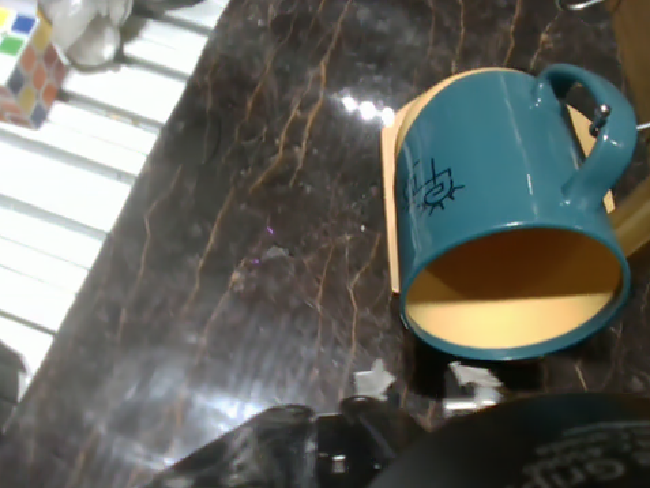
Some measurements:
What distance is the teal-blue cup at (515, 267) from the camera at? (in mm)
280 millimeters.
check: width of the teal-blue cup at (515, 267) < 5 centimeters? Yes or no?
No.
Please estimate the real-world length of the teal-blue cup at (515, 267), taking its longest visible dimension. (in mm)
120 millimeters.
